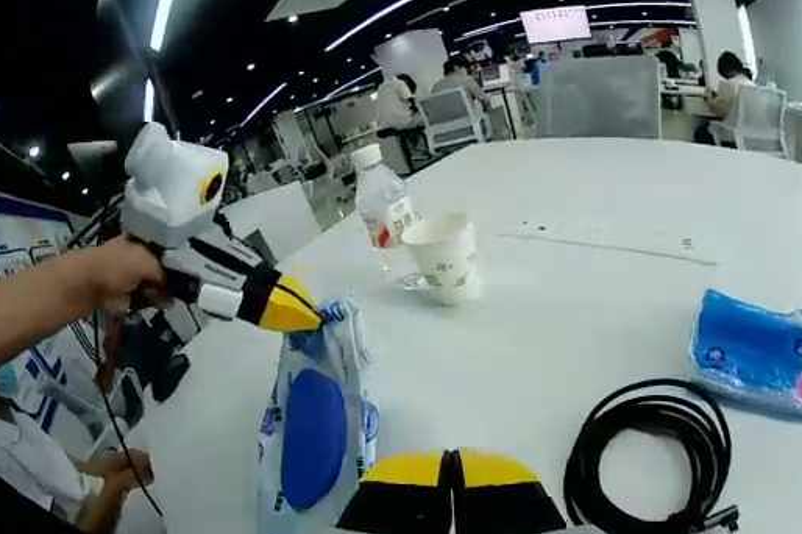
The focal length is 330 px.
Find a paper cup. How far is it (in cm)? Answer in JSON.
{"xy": [439, 242], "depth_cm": 31.6}
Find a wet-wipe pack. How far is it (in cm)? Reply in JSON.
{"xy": [320, 417], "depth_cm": 21.8}
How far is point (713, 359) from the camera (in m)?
0.18
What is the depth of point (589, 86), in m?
0.79
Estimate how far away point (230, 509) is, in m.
0.21
